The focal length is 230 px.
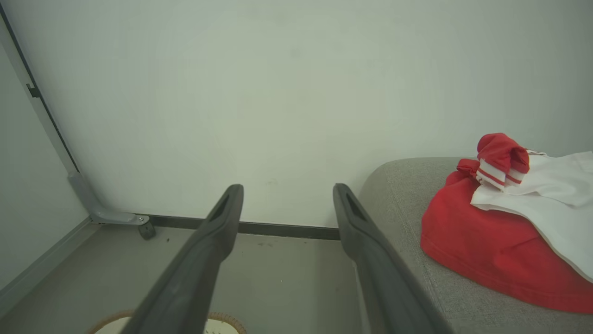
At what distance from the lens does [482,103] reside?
464 mm

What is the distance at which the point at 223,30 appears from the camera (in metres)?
0.464

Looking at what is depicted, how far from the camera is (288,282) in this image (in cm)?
62.3

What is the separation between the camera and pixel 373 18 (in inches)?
16.49

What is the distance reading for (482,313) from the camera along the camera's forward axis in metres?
0.205

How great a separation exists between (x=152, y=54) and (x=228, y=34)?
19.5 cm

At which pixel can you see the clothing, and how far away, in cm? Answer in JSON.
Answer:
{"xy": [500, 232], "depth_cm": 20.7}

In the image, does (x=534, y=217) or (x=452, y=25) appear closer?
(x=534, y=217)

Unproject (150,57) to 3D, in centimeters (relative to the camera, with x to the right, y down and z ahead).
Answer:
(-34.2, -29.4, 51.3)

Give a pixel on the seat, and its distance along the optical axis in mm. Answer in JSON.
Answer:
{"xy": [407, 195], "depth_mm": 377}

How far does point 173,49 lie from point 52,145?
0.499m

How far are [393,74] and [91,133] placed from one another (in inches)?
32.45

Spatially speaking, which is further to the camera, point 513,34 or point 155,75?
point 155,75

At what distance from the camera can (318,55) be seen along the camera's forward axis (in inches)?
18.35

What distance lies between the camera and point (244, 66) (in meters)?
0.497

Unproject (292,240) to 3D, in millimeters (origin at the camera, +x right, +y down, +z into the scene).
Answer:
(-16, 184, 747)

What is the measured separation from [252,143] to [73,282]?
25.85 inches

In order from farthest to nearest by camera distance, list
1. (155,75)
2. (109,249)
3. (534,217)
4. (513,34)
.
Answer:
(109,249) → (155,75) → (513,34) → (534,217)

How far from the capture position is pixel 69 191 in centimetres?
68.9
